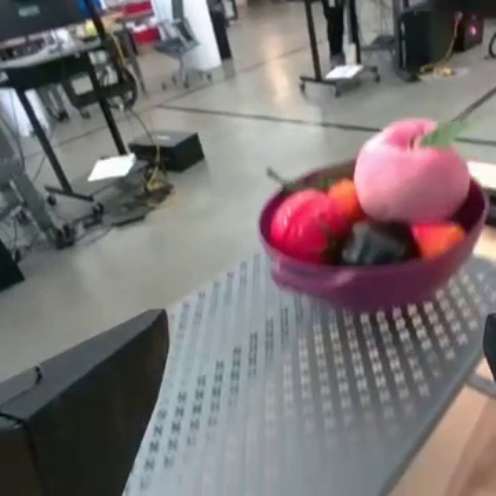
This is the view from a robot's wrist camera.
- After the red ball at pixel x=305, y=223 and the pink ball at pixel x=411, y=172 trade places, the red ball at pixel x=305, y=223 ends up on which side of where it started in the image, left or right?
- Right.
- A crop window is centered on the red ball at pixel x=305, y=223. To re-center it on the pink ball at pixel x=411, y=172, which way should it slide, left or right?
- Right.
